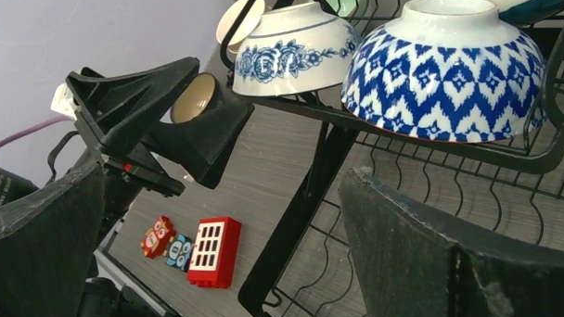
Operator: left or right to line up w/ the rack at [521, 168]?
Robot: right
Operator: Can you confirm the floral blue-and-white bowl at [295, 52] lies to the right of the end effector?
Robot: yes
Operator: Estimate how much forward motion is left before the fingertips draw level with the floral blue-and-white bowl at [295, 52].
Robot: 14 cm
